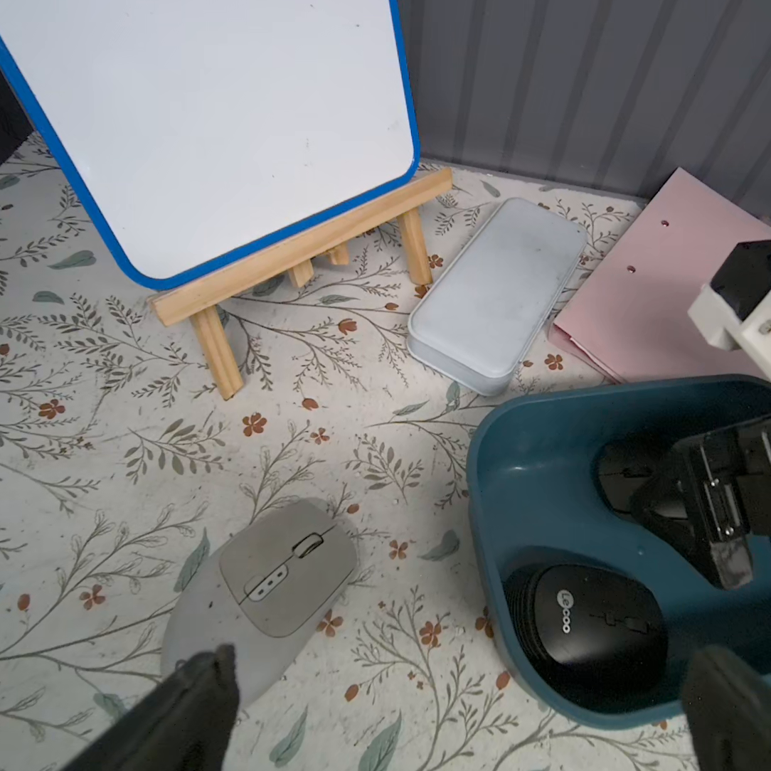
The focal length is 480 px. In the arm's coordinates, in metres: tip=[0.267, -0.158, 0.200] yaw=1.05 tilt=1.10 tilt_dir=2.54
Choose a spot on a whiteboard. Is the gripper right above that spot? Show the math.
Whiteboard: at (215, 99)
Spot straight below the gripper: (397, 732)
Offset right in the picture ≈ -0.124 m
Offset up in the picture ≈ 0.260 m
Picture right, in the arm's axes = (cos(yaw), sin(yaw)) = (cos(1.05), sin(1.05)) = (0.498, 0.867)
Picture up, in the arm's axes = (-sin(yaw), cos(yaw)) = (-0.867, 0.498)
Move = offset right × picture right + offset up × picture up = -0.124 × (0.498, 0.867) + 0.260 × (-0.867, 0.498) = (-0.287, 0.022) m
Target = tip + move = (0.267, -0.158) + (-0.287, 0.022) = (-0.020, -0.136) m
Length of the move = √((-0.287)² + 0.022²) = 0.288 m
Lined up (within 0.02 m)? 0.288 ≥ 0.02, so no
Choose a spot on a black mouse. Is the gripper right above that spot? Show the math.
Black mouse: at (589, 626)
Spot straight below the gripper: (397, 732)
Offset right in the picture ≈ 0.098 m
Offset up in the picture ≈ 0.044 m
Picture right, in the arm's axes = (cos(yaw), sin(yaw)) = (cos(1.05), sin(1.05)) = (0.498, 0.867)
Picture up, in the arm's axes = (-sin(yaw), cos(yaw)) = (-0.867, 0.498)
Move = offset right × picture right + offset up × picture up = 0.098 × (0.498, 0.867) + 0.044 × (-0.867, 0.498) = (0.011, 0.107) m
Target = tip + move = (0.267, -0.158) + (0.011, 0.107) = (0.278, -0.051) m
Length of the move = √(0.011² + 0.107²) = 0.108 m
Lined up (within 0.02 m)? 0.108 ≥ 0.02, so no
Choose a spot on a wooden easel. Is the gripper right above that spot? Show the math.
Wooden easel: at (195, 298)
Spot straight below the gripper: (397, 732)
Offset right in the picture ≈ -0.132 m
Offset up in the picture ≈ 0.190 m
Picture right, in the arm's axes = (cos(yaw), sin(yaw)) = (cos(1.05), sin(1.05)) = (0.498, 0.867)
Picture up, in the arm's axes = (-sin(yaw), cos(yaw)) = (-0.867, 0.498)
Move = offset right × picture right + offset up × picture up = -0.132 × (0.498, 0.867) + 0.190 × (-0.867, 0.498) = (-0.230, -0.020) m
Target = tip + move = (0.267, -0.158) + (-0.230, -0.020) = (0.037, -0.178) m
Length of the move = √((-0.230)² + (-0.020)²) = 0.231 m
Lined up (within 0.02 m)? 0.231 ≥ 0.02, so no
